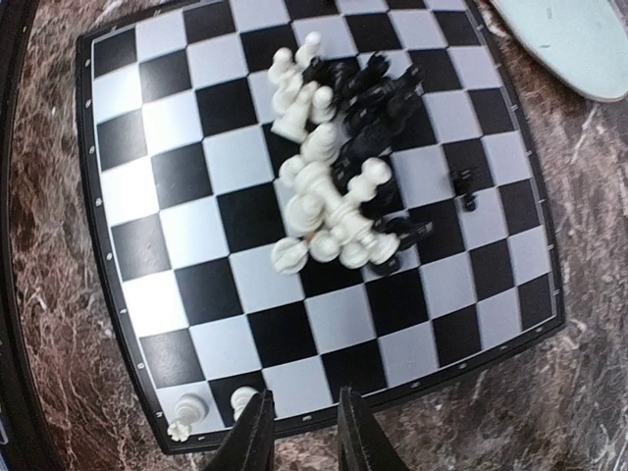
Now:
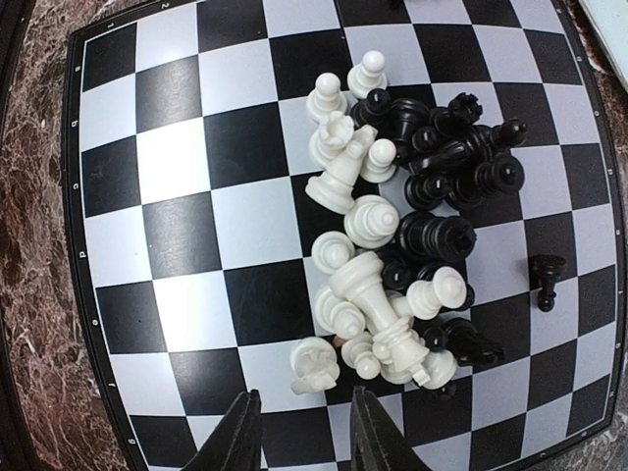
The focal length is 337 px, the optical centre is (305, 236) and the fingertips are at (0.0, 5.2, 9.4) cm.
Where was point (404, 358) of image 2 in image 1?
[352, 227]
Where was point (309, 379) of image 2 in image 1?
[284, 256]
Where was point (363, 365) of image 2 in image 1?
[323, 245]
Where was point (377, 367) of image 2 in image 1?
[335, 248]
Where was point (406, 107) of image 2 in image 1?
[339, 67]
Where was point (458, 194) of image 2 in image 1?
[383, 125]
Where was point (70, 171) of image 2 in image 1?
[86, 140]
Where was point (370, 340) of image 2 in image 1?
[328, 228]
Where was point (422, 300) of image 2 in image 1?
[360, 187]
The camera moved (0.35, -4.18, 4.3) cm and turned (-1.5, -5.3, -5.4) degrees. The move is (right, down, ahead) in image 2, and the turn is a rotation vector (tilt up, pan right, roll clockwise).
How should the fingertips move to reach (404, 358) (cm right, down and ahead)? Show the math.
Same point in image 1: (352, 227)
Lens distortion: small
Corrected for the turn = (352, 227) rotated by (1.5, 5.3, 5.4) degrees = (385, 224)
Parallax in y = 224 - 358 = -134 px
Pixels from centre = 224 - 236 = -12 px
Depth = (focal length × move down - pixels from centre × move ahead) / parallax = (337 × (-4.18) - (-12) × 4.3) / (-134) = (-1408.66 - (-51.6)) / (-134) = -1357.06 / (-134) = 10.1 cm
Right of the camera ≈ 3.2 cm
Down from the camera ≈ 4.0 cm
Offset = (right, down, depth) - fingertips = (3.2, 4.0, 10.1) - (0.0, 5.2, 9.4) = (3.2, -1.2, 0.7) cm
If I closed now, would that point be between the fingertips? maybe
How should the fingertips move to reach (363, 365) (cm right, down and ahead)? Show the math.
Same point in image 1: (323, 245)
Lens distortion: small
Corrected for the turn = (323, 245) rotated by (1.5, 5.3, 5.4) degrees = (354, 239)
Parallax in y = 239 - 365 = -126 px
Pixels from centre = 239 - 236 = 3 px
Depth = (focal length × move down - pixels from centre × move ahead) / parallax = (337 × (-4.18) - 3 × 4.3) / (-126) = (-1408.66 - 12.9) / (-126) = -1421.56 / (-126) = 11.3 cm
Right of the camera ≈ 2.1 cm
Down from the camera ≈ 4.6 cm
Offset = (right, down, depth) - fingertips = (2.1, 4.6, 11.3) - (0.0, 5.2, 9.4) = (2.1, -0.6, 1.9) cm
If I closed now, would that point be between the fingertips? no
